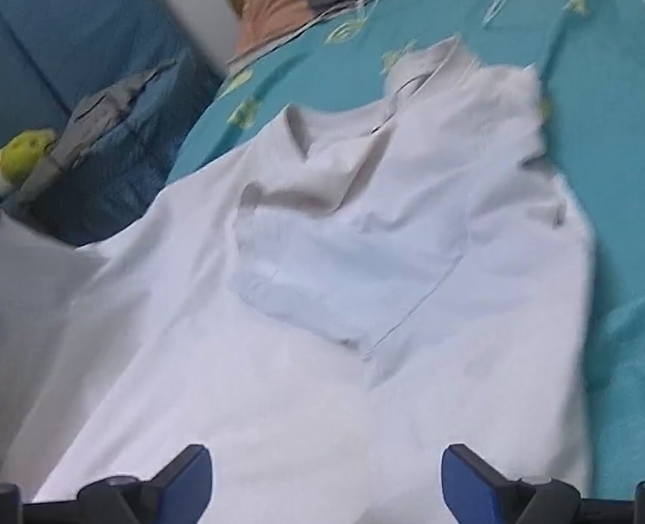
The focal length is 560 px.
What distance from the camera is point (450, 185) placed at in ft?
1.06

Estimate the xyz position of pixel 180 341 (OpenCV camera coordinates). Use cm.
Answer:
(-9.4, 5.1, 35.2)

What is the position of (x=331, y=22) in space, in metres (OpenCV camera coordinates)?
(0.013, -0.360, 0.775)

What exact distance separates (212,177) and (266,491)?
0.33 metres

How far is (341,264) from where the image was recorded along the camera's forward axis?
320mm

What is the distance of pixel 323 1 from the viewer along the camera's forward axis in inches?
32.14

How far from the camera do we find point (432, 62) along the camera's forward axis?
444 millimetres

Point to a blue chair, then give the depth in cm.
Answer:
[56, 57], 120.5 cm

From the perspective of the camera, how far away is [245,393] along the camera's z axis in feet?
1.00

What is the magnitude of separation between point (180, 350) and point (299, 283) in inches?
3.54

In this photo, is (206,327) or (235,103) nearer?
(206,327)

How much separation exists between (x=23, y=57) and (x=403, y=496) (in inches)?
55.99

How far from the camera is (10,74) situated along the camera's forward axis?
1209 millimetres

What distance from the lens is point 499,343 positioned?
224 millimetres

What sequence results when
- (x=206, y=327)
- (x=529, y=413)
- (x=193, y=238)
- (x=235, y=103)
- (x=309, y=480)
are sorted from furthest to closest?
(x=235, y=103) > (x=193, y=238) > (x=206, y=327) > (x=309, y=480) > (x=529, y=413)

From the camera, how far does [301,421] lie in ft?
0.90

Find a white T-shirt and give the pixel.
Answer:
(317, 325)

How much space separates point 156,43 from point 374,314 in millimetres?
1155

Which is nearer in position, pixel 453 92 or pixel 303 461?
pixel 303 461
